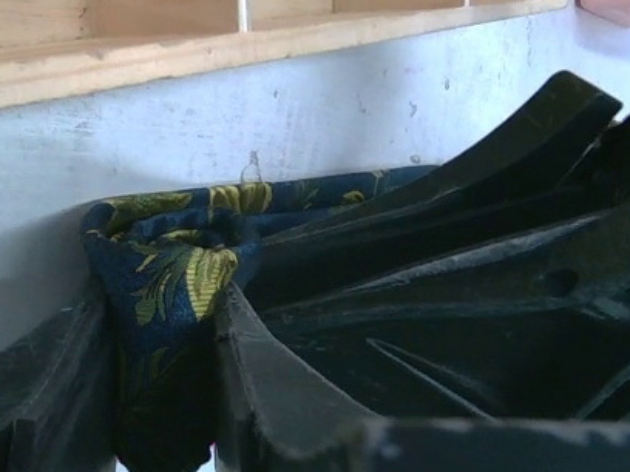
Now find how far the surface at 397,110 is from the surface at 156,286. Use inches. Digits only. 7.7
How far does the surface at 397,110 lie from the point of view of this shot (inches)? Digits only. 11.8
I'm trying to figure out if the surface at 575,130 or the surface at 156,286 is closer to the camera. Which? surface at 156,286
Roughly how far is the surface at 84,466 from the surface at 575,130 in the actual scene (inches)? Digits only. 6.3
Give me the depth of the surface at 84,466. Use inches. Digits only. 3.8
depth from camera for the surface at 536,151
Use inches. Digits only. 7.8
Need to know if the surface at 490,111 is further from the camera than the surface at 224,77. Yes
How far is the surface at 490,111 to the surface at 536,151 (inches)? Digits only. 8.0
